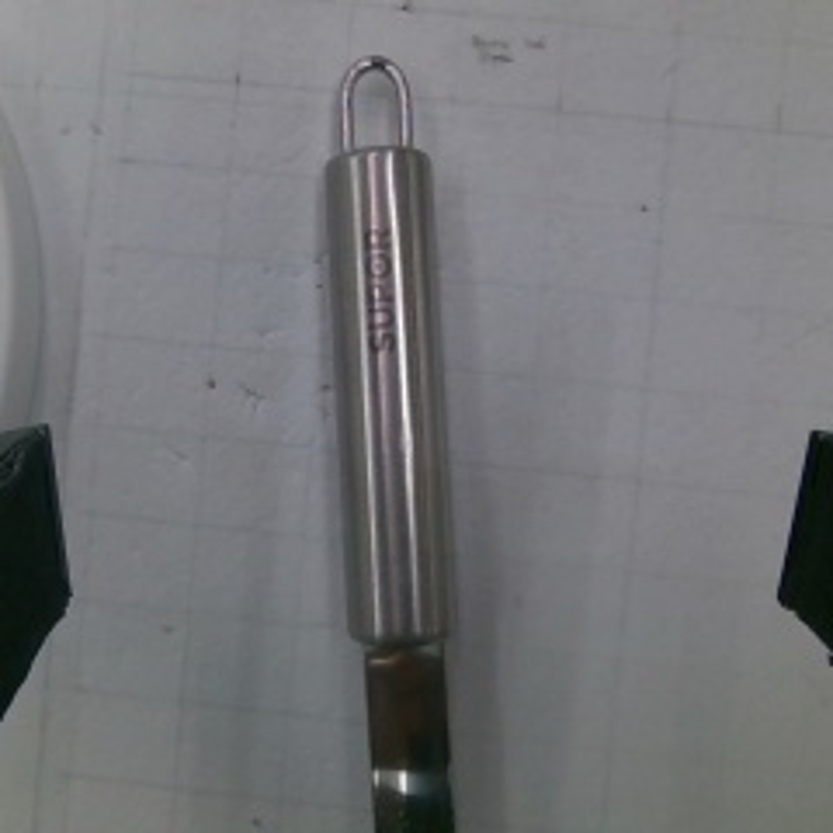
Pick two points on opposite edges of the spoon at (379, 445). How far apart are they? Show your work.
Actual span ≈ 2.0 cm
Endpoints: (341, 447), (442, 442)
Span in pixels = √((442 − 341)² + (447 − 442)²) = 101 px
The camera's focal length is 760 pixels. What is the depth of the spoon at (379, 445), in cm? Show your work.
Depth = focal length × actual span ÷ span in pixels = 760 × 2.0 ÷ 101 = 15.0 cm
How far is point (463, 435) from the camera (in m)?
0.165
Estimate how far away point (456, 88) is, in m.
0.165
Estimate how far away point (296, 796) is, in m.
0.166
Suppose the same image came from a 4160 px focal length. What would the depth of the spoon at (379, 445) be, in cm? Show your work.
Depth = focal length × actual span ÷ span in pixels = 4160 × 2.0 ÷ 101 = 82.4 cm
